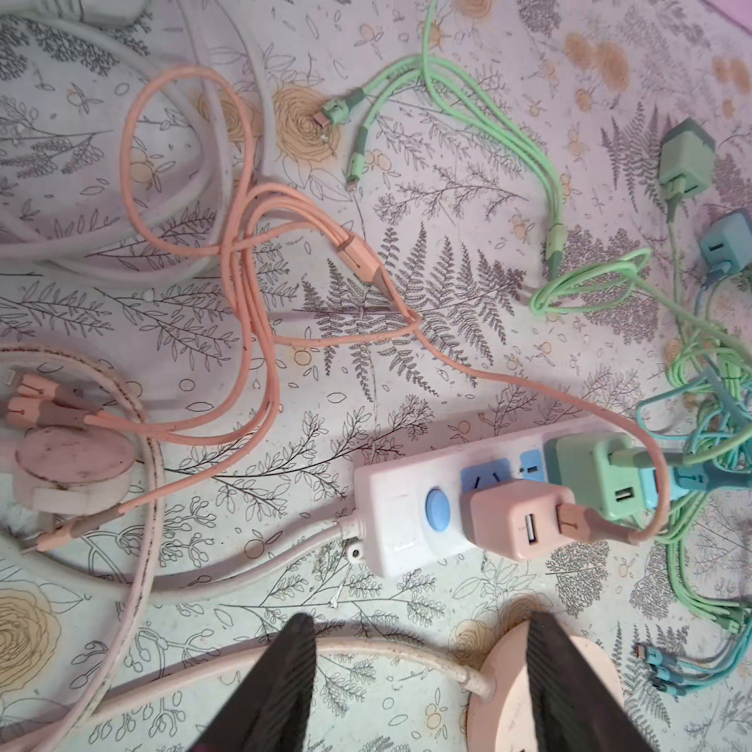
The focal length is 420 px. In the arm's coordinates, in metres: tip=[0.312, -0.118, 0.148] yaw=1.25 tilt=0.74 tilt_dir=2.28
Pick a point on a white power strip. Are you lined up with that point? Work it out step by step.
White power strip: pixel (393, 501)
Spot straight below the gripper: (310, 542)
Error right in the image ≈ 0.036 m
Error up in the image ≈ 0.018 m
Image right, in the arm's axes = (cos(yaw), sin(yaw)) = (cos(1.25), sin(1.25)) = (0.315, 0.949)
Image up, in the arm's axes = (-sin(yaw), cos(yaw)) = (-0.949, 0.315)
Move = error right × image right + error up × image up = 0.036 × (0.315, 0.949) + 0.018 × (-0.949, 0.315) = (-0.006, 0.040) m
New position = tip + move = (0.312, -0.118) + (-0.006, 0.040) = (0.306, -0.078) m
Distance to move = √((-0.006)² + 0.040²) = 0.040 m
Lined up (within 0.02 m)? 0.040 ≥ 0.02, so no
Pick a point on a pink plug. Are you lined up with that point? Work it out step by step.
Pink plug: pixel (516, 521)
Spot straight below the gripper: (310, 542)
Error right in the image ≈ 0.079 m
Error up in the image ≈ 0.010 m
Image right, in the arm's axes = (cos(yaw), sin(yaw)) = (cos(1.25), sin(1.25)) = (0.315, 0.949)
Image up, in the arm's axes = (-sin(yaw), cos(yaw)) = (-0.949, 0.315)
Move = error right × image right + error up × image up = 0.079 × (0.315, 0.949) + 0.010 × (-0.949, 0.315) = (0.015, 0.078) m
New position = tip + move = (0.312, -0.118) + (0.015, 0.078) = (0.327, -0.040) m
Distance to move = √(0.015² + 0.078²) = 0.079 m
Lined up (within 0.02 m)? 0.079 ≥ 0.02, so no
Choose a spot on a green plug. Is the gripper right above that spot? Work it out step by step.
Green plug: pixel (595, 474)
Spot straight below the gripper: (310, 542)
Error right in the image ≈ 0.134 m
Error up in the image ≈ 0.029 m
Image right, in the arm's axes = (cos(yaw), sin(yaw)) = (cos(1.25), sin(1.25)) = (0.315, 0.949)
Image up, in the arm's axes = (-sin(yaw), cos(yaw)) = (-0.949, 0.315)
Move = error right × image right + error up × image up = 0.134 × (0.315, 0.949) + 0.029 × (-0.949, 0.315) = (0.015, 0.136) m
New position = tip + move = (0.312, -0.118) + (0.015, 0.136) = (0.327, 0.018) m
Distance to move = √(0.015² + 0.136²) = 0.137 m
Lined up (within 0.02 m)? 0.137 ≥ 0.02, so no
